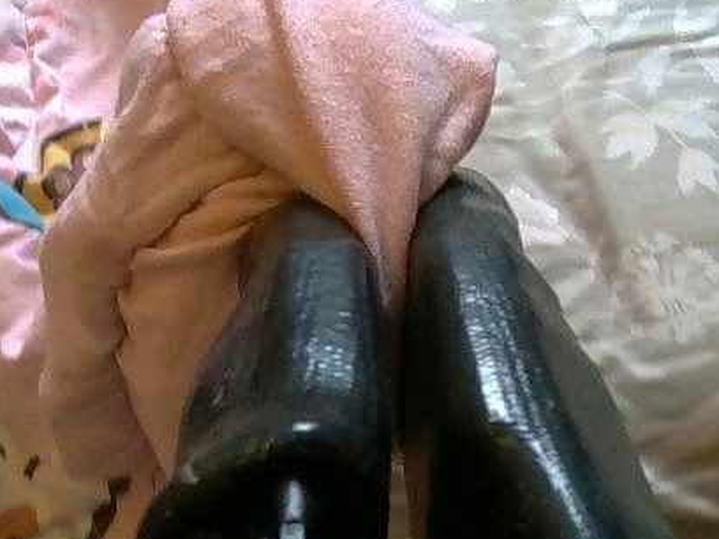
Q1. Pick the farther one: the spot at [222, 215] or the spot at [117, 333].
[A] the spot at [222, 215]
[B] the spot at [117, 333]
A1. B

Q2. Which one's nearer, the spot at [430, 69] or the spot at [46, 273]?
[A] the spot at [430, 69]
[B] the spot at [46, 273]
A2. A

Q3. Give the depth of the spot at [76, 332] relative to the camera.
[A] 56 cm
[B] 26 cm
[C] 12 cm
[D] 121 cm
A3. C

